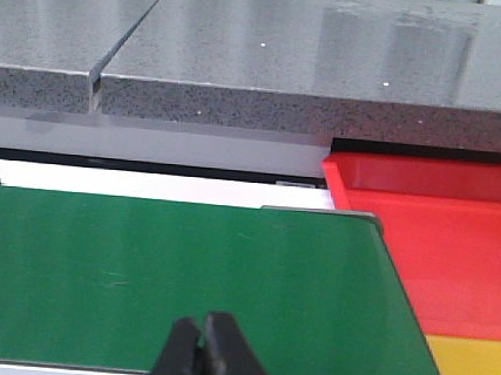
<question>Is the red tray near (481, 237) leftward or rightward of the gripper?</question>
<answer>right</answer>
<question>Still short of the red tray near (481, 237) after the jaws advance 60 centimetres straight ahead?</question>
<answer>no</answer>
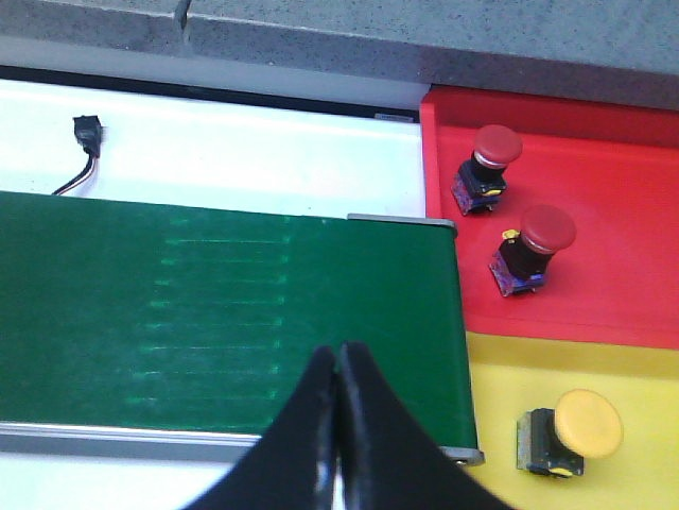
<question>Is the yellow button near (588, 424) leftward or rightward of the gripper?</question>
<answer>right</answer>
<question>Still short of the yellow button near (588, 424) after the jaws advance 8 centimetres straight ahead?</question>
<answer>yes</answer>
